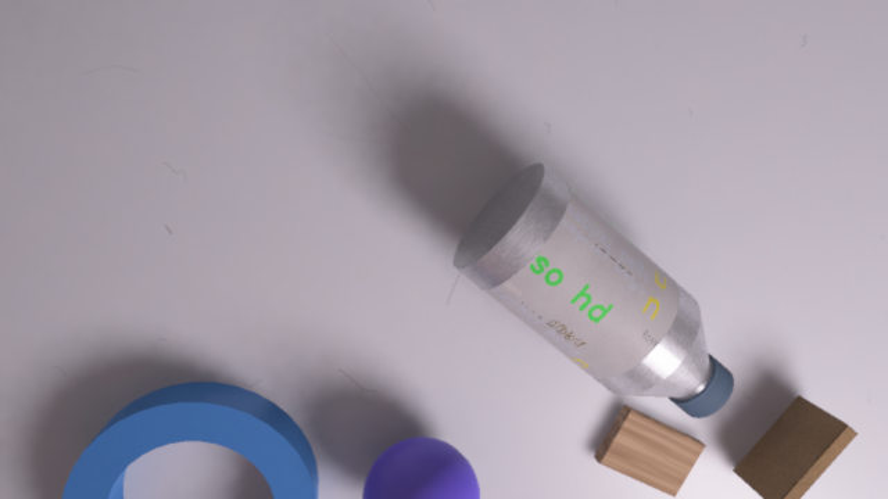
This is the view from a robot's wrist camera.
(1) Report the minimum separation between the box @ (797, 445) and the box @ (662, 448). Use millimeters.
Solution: 28
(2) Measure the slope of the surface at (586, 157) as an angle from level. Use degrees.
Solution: 0
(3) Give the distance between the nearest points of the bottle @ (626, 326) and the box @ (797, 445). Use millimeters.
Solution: 69
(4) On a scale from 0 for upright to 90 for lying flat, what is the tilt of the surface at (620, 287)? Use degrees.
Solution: 72
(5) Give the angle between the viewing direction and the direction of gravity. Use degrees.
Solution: 14
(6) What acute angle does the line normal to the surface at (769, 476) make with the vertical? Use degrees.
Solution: 90
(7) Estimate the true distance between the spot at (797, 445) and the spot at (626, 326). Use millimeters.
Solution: 148
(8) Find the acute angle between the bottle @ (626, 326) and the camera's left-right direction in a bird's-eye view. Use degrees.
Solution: 40
